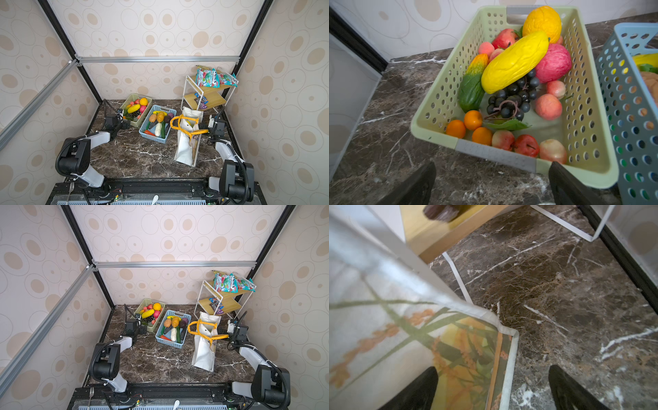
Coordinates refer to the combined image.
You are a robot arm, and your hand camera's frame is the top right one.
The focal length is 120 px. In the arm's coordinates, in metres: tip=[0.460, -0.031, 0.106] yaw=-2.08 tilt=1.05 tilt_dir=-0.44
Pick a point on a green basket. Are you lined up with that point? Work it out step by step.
Green basket: at (582, 89)
Where the gripper would land if lowered vertically: (498, 175)
Gap right in the picture ≈ 0.124 m
Gap up in the picture ≈ 0.092 m
Picture right, in the arm's axes = (cos(yaw), sin(yaw)) = (cos(-2.08), sin(-2.08)) = (-0.487, -0.873)
Picture up, in the arm's axes = (-sin(yaw), cos(yaw)) = (0.873, -0.487)
Move = gap right * picture right + gap up * picture up = 0.124 * (-0.487, -0.873) + 0.092 * (0.873, -0.487) = (0.020, -0.153) m
Target = tip + move = (0.460, -0.031) + (0.020, -0.153) = (0.480, -0.184) m
Distance to move = sqrt(0.020^2 + (-0.153)^2) = 0.154 m
Lined up (within 0.02 m)? 0.154 >= 0.02, so no
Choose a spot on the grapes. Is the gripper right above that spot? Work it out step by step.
Grapes: at (512, 99)
Where the gripper would land if lowered vertically: (498, 175)
Gap right in the picture ≈ 0.029 m
Gap up in the picture ≈ 0.090 m
Picture right, in the arm's axes = (cos(yaw), sin(yaw)) = (cos(-2.08), sin(-2.08)) = (-0.487, -0.873)
Picture up, in the arm's axes = (-sin(yaw), cos(yaw)) = (0.873, -0.487)
Move = gap right * picture right + gap up * picture up = 0.029 * (-0.487, -0.873) + 0.090 * (0.873, -0.487) = (0.064, -0.069) m
Target = tip + move = (0.460, -0.031) + (0.064, -0.069) = (0.524, -0.100) m
Distance to move = sqrt(0.064^2 + (-0.069)^2) = 0.094 m
Lined up (within 0.02 m)? 0.094 >= 0.02, so no
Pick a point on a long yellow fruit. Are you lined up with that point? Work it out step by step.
Long yellow fruit: at (514, 61)
Where the gripper would land if lowered vertically: (498, 175)
Gap right in the picture ≈ 0.034 m
Gap up in the picture ≈ 0.134 m
Picture right, in the arm's axes = (cos(yaw), sin(yaw)) = (cos(-2.08), sin(-2.08)) = (-0.487, -0.873)
Picture up, in the arm's axes = (-sin(yaw), cos(yaw)) = (0.873, -0.487)
Move = gap right * picture right + gap up * picture up = 0.034 * (-0.487, -0.873) + 0.134 * (0.873, -0.487) = (0.100, -0.095) m
Target = tip + move = (0.460, -0.031) + (0.100, -0.095) = (0.560, -0.126) m
Distance to move = sqrt(0.100^2 + (-0.095)^2) = 0.138 m
Lined up (within 0.02 m)? 0.138 >= 0.02, so no
